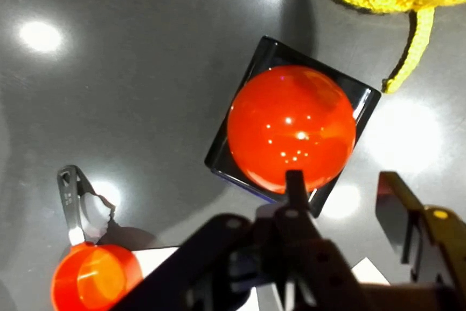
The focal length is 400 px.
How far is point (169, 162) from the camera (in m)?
0.380
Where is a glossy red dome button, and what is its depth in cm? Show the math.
Position in the image: (291, 121)
Edges: (227, 133), (355, 124)
Span in the image = sqrt((355 - 227)**2 + (133 - 124)**2) = 128 px
Actual span ~ 8.8 cm
Depth = focal length * actual span / span in the image = 400 * 8.8 / 128 = 27.5 cm
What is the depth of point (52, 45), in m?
0.372
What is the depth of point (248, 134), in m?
0.260
